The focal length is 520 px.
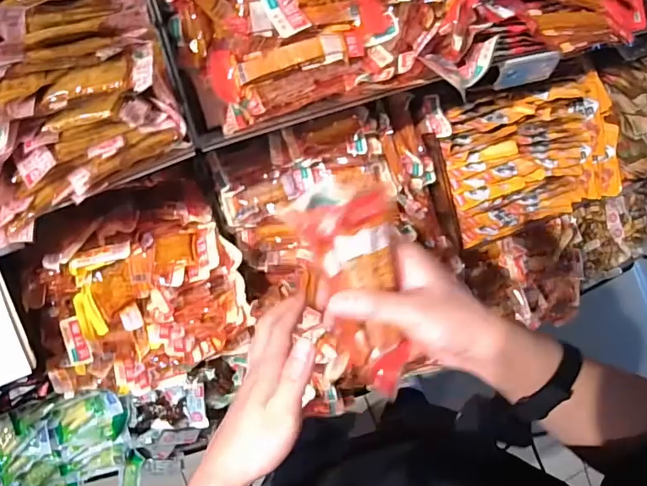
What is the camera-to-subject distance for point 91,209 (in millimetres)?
607

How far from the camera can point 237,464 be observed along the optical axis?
0.344 metres

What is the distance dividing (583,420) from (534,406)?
0.043m

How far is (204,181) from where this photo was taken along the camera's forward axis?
62.6 centimetres

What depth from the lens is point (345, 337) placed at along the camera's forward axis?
38.7cm

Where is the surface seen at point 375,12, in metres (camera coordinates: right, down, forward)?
(0.052, -0.232, 0.487)

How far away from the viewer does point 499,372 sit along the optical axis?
0.372m

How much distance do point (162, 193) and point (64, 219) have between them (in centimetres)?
13.4

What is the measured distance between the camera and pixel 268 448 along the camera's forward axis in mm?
344

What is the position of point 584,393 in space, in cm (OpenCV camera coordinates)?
(20.3, 11.8, 35.8)

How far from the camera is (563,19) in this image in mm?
490

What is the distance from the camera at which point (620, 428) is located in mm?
347

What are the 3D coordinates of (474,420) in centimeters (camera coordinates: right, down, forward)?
(12.4, 14.7, 40.0)

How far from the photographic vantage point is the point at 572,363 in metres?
0.366

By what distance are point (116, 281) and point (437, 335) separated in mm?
414

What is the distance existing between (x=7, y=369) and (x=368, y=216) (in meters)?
0.496
